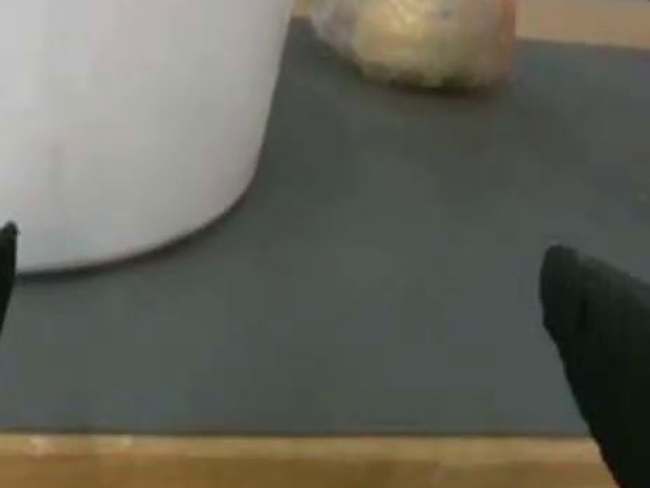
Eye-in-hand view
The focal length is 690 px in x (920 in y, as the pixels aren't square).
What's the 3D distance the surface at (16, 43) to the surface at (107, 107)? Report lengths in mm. 28mm
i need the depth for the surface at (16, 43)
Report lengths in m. 0.160m
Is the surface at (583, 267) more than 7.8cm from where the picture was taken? yes
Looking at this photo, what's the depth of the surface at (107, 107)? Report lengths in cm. 18.0cm
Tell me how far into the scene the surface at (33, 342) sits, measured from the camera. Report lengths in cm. 17.2cm
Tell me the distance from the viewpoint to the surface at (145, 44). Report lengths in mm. 179mm
